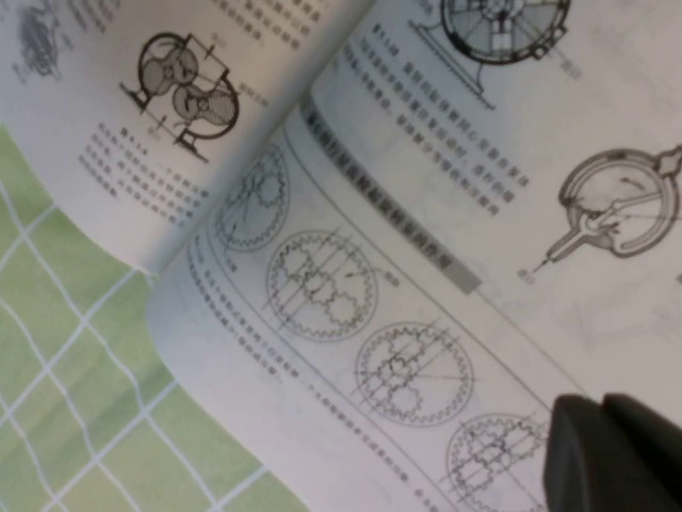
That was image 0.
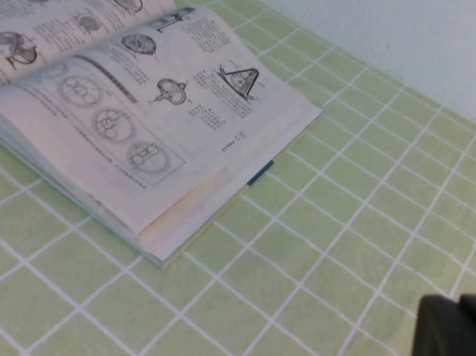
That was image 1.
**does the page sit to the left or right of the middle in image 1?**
left

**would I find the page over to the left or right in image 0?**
left

